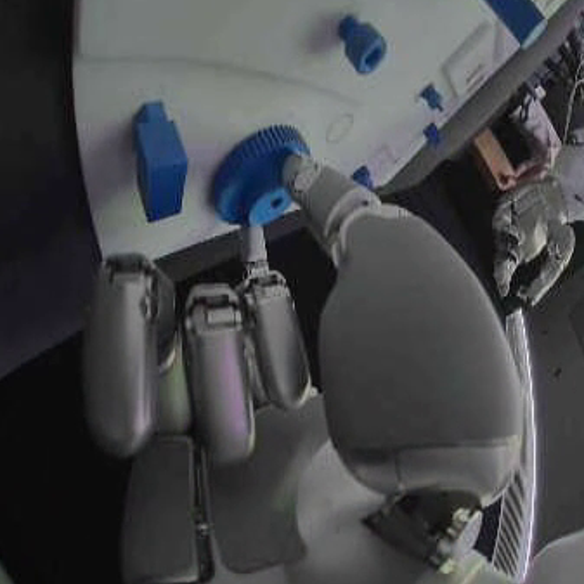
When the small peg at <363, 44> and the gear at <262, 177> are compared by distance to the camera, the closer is the small peg.
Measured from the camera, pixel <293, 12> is 5.8 centimetres away.
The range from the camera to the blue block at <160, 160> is 5.7 centimetres.
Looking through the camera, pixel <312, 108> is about 11.1 centimetres away.
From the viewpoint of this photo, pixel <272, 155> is 10.8 centimetres away.
